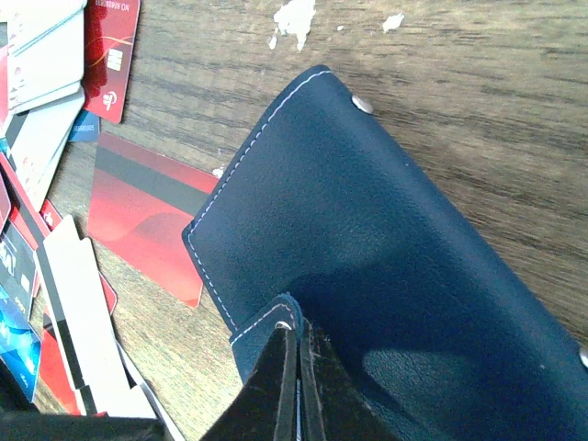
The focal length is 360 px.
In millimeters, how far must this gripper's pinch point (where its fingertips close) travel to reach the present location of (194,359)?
64

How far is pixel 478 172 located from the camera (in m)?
0.081

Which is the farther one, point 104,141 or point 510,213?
point 104,141

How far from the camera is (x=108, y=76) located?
15.3 centimetres

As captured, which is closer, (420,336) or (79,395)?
(420,336)

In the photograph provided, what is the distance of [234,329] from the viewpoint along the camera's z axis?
114 mm

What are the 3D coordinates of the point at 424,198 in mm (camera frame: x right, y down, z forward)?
(28, -5, 76)

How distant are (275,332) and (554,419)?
0.190ft

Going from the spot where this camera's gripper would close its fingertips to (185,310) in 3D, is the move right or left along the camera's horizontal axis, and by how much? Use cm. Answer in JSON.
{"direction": "left", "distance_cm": 4.4}

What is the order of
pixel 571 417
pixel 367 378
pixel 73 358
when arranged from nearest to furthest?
pixel 571 417, pixel 367 378, pixel 73 358

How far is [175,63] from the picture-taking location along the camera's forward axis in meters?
0.130

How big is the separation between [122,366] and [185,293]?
61 mm

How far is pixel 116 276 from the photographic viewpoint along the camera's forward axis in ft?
0.538

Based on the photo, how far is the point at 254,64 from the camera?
11.2cm

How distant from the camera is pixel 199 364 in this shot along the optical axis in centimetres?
13.9

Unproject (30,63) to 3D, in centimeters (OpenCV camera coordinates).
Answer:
(-13.2, -7.9, 17.9)

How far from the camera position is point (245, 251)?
0.352 feet

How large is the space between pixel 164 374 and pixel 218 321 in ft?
0.145

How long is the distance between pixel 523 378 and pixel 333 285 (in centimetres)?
4.2

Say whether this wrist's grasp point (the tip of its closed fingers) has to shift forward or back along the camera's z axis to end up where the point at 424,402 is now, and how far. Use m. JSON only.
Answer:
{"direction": "back", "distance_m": 0.018}

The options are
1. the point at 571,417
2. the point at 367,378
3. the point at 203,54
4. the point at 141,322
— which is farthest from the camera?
the point at 141,322

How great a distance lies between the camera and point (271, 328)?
98mm

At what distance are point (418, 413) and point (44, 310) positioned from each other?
21.6cm

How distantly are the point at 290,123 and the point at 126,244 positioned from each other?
0.341 ft

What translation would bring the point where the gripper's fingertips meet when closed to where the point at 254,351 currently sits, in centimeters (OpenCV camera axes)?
(-1.3, 0.4, 0.9)

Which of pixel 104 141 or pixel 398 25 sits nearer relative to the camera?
pixel 398 25

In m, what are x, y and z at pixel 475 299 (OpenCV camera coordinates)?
(0.036, 0.015, 0.070)
